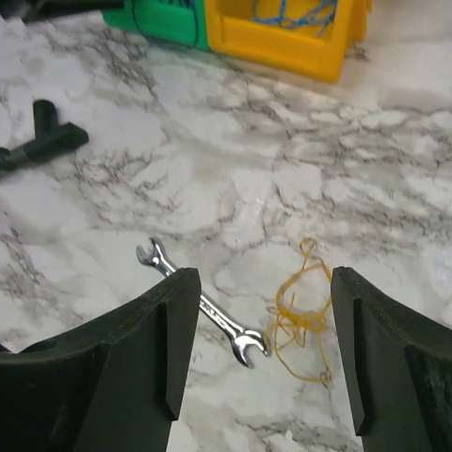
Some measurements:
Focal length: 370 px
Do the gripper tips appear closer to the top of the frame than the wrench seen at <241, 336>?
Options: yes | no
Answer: yes
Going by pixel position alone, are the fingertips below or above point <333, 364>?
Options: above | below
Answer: above
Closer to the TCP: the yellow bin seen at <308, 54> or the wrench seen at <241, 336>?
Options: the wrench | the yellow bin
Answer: the wrench
